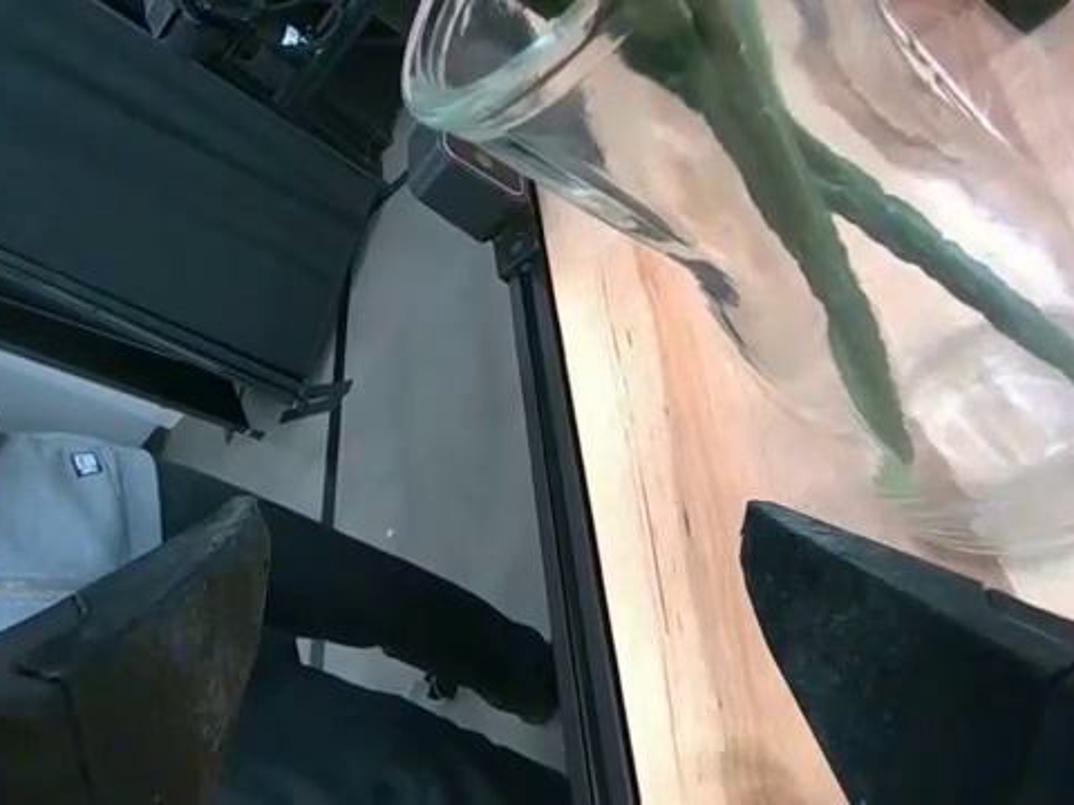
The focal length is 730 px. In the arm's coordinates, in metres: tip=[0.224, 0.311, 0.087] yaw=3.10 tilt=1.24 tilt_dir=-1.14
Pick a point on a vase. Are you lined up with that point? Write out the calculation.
Vase: at (752, 126)
Going straight down, the gripper lands at: (860, 653)
Gap right in the picture ≈ 0.056 m, ignoring height (the point only appears left of the landing spot because of the viewpoint)
Gap up in the picture ≈ 0.024 m
Picture right, in the arm's axes = (cos(yaw), sin(yaw)) = (cos(3.10), sin(3.10)) = (-0.999, 0.042)
Picture up, in the arm's axes = (-sin(yaw), cos(yaw)) = (-0.042, -0.999)
Move = gap right × picture right + gap up × picture up = 0.056 × (-0.999, 0.042) + 0.024 × (-0.042, -0.999) = (-0.057, -0.022) m
Target = tip + move = (0.224, 0.311) + (-0.057, -0.022) = (0.167, 0.289) m
Length of the move = √((-0.057)² + (-0.022)²) = 0.061 m
Lined up (within 0.02 m)? 0.061 ≥ 0.02, so no
